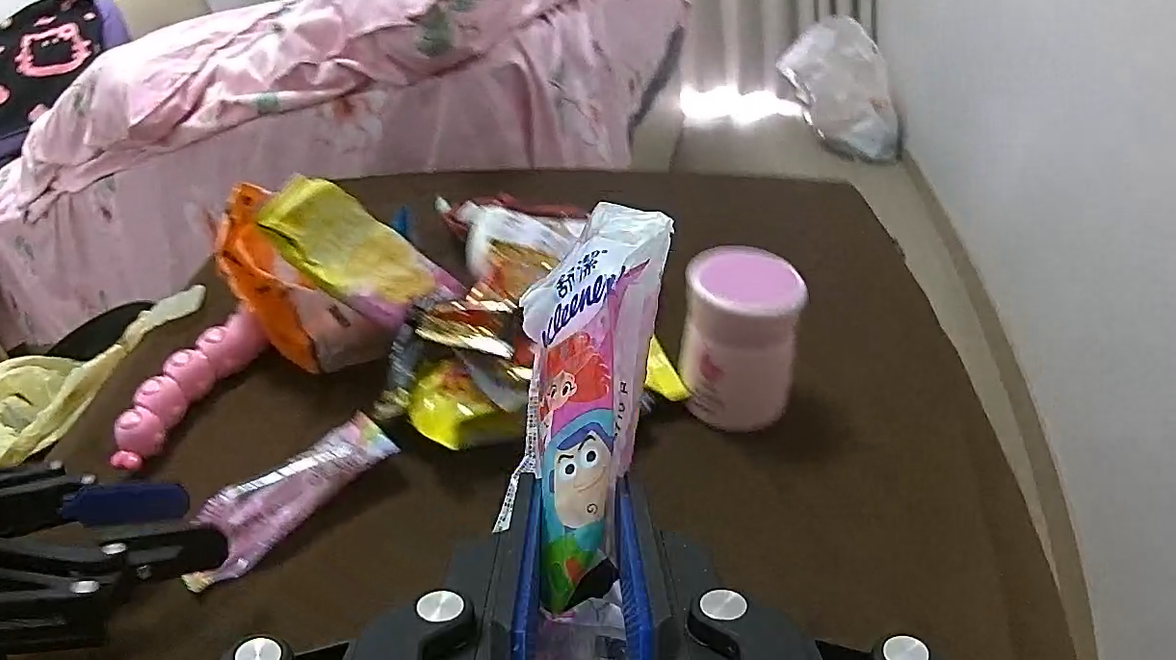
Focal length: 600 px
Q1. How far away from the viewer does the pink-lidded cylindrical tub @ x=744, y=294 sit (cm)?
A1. 24 centimetres

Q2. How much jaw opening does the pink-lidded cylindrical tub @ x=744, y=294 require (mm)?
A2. 48 millimetres

